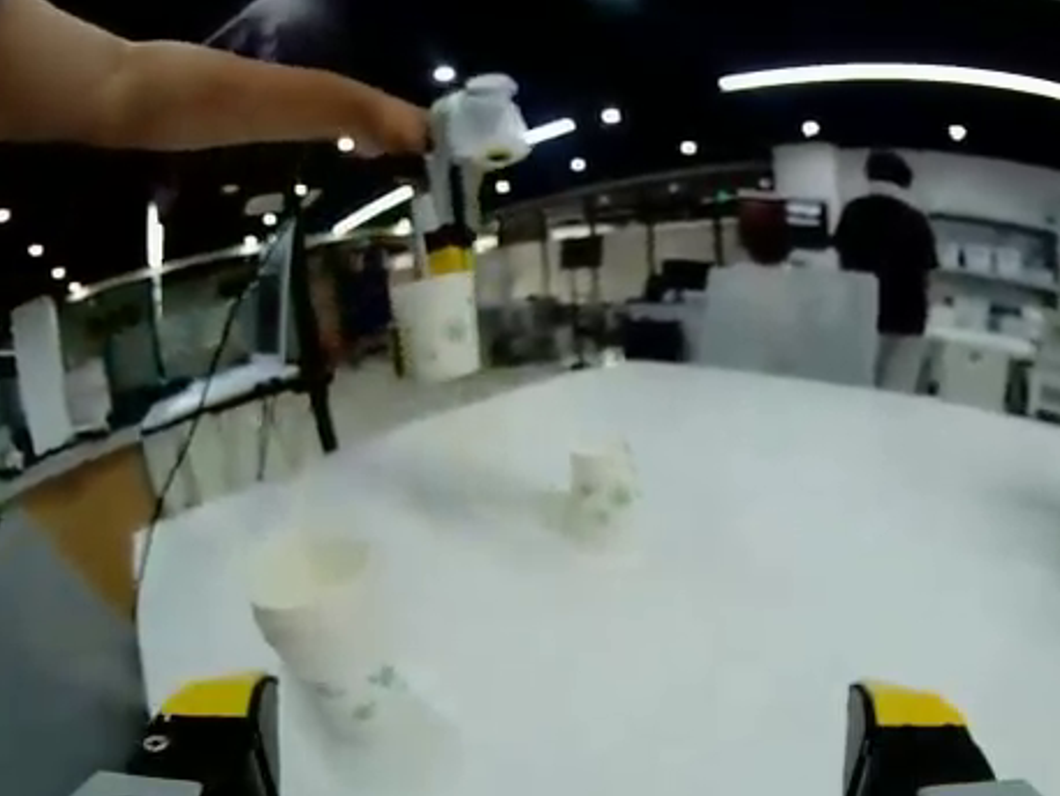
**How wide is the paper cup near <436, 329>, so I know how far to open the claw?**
0.059 m

